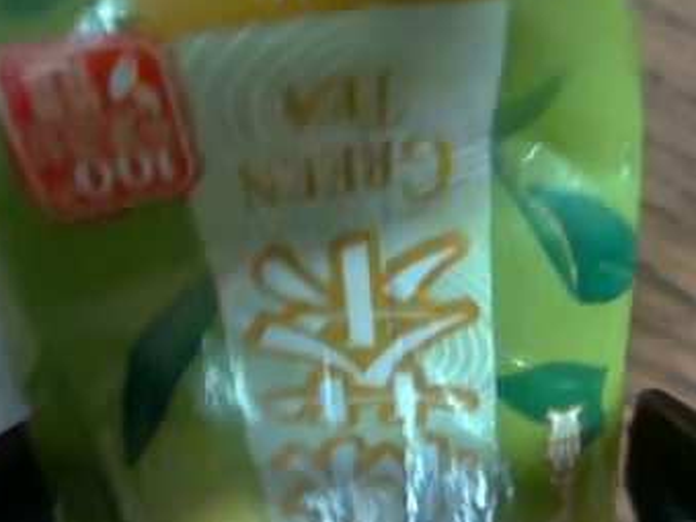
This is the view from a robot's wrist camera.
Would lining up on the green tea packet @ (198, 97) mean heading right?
no

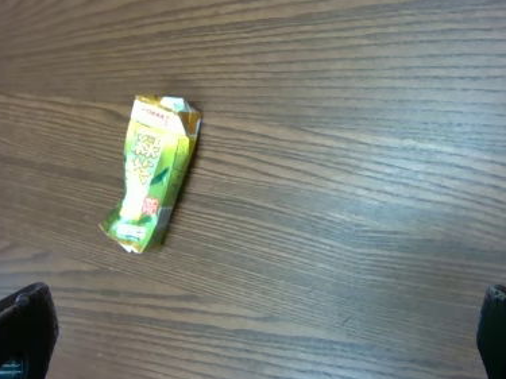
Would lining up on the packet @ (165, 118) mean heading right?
no

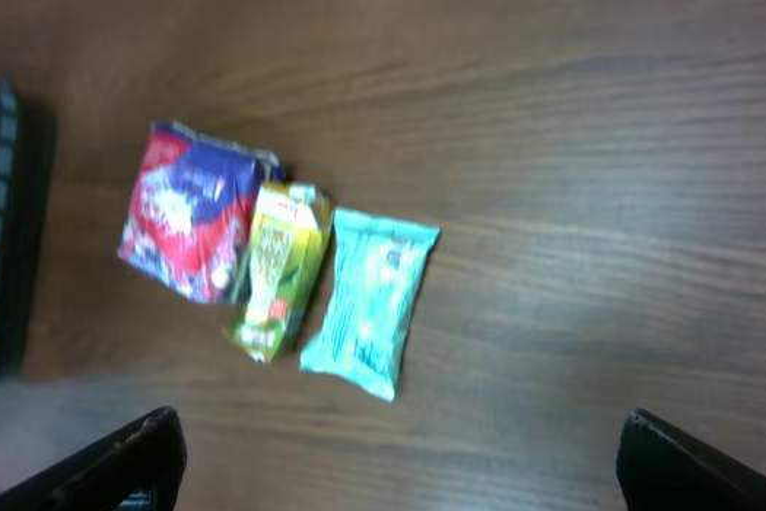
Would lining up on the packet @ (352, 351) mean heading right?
no

